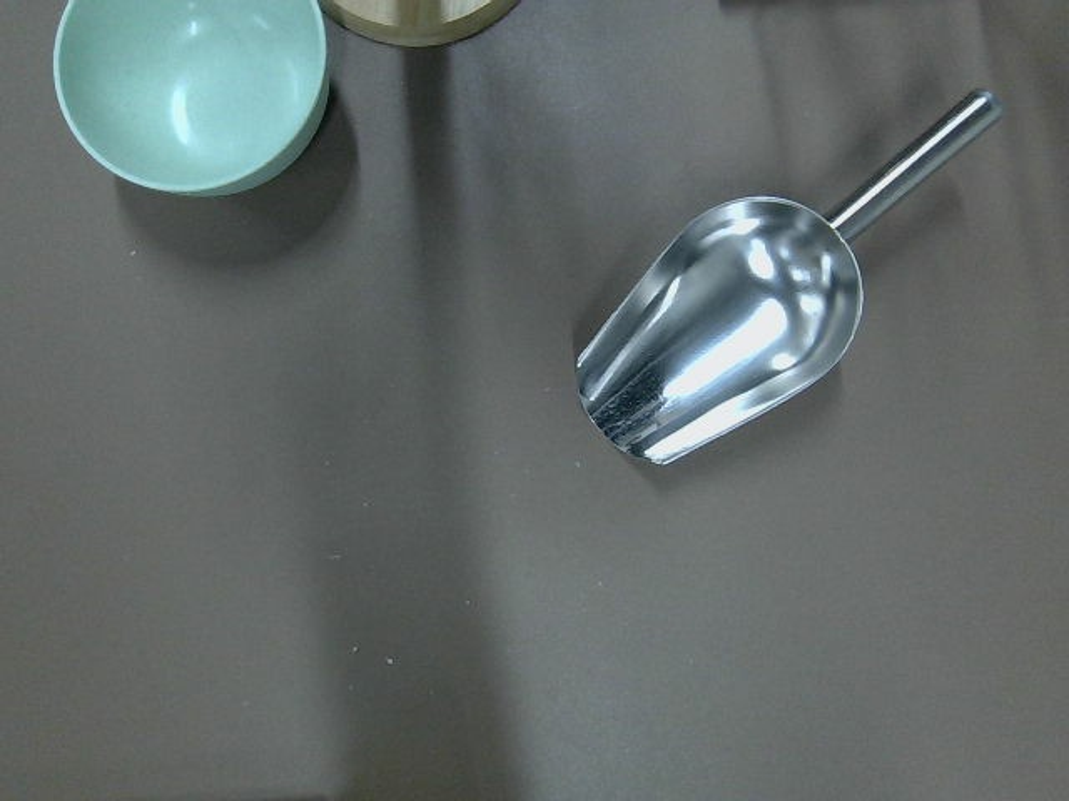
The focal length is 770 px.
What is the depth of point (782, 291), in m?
0.39
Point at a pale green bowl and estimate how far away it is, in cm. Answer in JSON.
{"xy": [191, 95], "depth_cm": 42.0}
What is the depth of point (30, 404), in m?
0.42
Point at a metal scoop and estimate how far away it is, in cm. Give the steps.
Position in the image: (744, 312)
Opposite edges: (613, 442), (915, 140)
Size in the image = √((915 - 613)² + (442 - 140)²) = 427 px
Real size ≈ 20.5 cm
Depth = focal length · real size / size in the image = 770 · 20.5 / 427 = 37.0 cm
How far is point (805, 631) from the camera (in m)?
0.40
